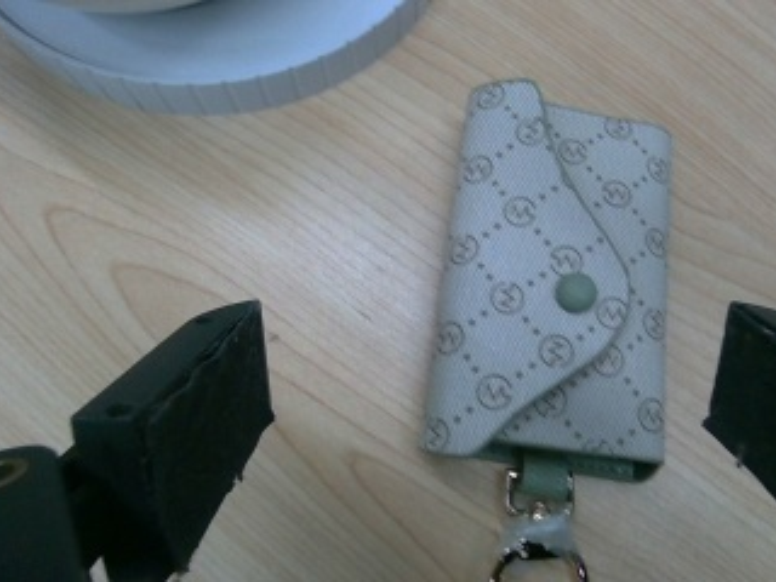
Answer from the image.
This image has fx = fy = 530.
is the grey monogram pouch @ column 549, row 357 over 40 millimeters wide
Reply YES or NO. YES
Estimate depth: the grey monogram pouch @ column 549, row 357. In camera coordinates, the grey monogram pouch @ column 549, row 357 has a depth of 12.9 centimeters.
